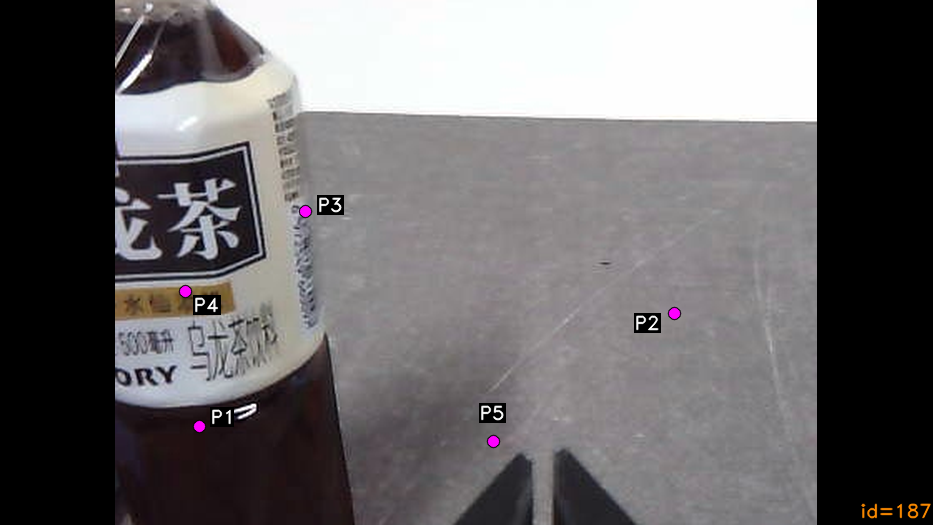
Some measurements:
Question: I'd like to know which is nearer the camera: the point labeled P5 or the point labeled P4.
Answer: point labeled P4

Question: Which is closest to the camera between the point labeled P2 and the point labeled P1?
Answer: point labeled P1

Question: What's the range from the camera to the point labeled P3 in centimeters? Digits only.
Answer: 18.7

